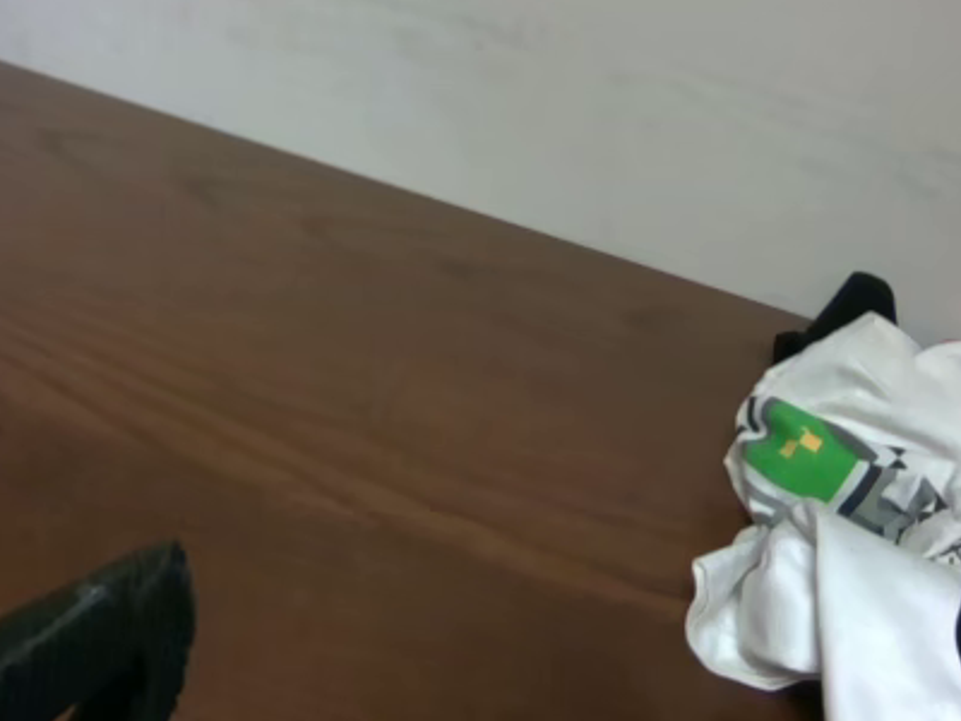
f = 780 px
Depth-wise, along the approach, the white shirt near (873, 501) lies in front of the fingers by 21 centimetres.
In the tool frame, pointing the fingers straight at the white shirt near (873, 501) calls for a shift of 13 centimetres right and 15 centimetres down.
